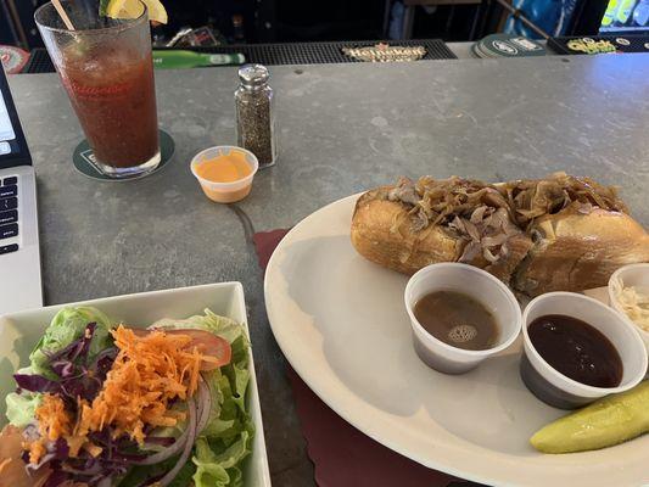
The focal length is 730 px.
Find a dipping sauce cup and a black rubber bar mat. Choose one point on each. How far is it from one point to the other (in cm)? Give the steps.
Dipping sauce cup: at (473, 290), depth ≈ 50.4 cm
Black rubber bar mat: at (283, 54), depth ≈ 90.8 cm
Offset in the image plane ≈ 30.9 cm
Depth offset = 90.8 − 50.4 = 40.4 cm
Straight-line distance = √(offset in the image plane² + depth offset²) = √(30.9² + 40.4²) = 50.9 cm
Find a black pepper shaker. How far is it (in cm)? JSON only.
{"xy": [256, 115], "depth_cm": 63.8}
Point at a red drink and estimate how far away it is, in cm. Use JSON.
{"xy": [115, 104], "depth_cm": 58.2}
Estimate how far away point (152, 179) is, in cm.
64.9
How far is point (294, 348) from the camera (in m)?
0.472
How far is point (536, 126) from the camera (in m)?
0.757
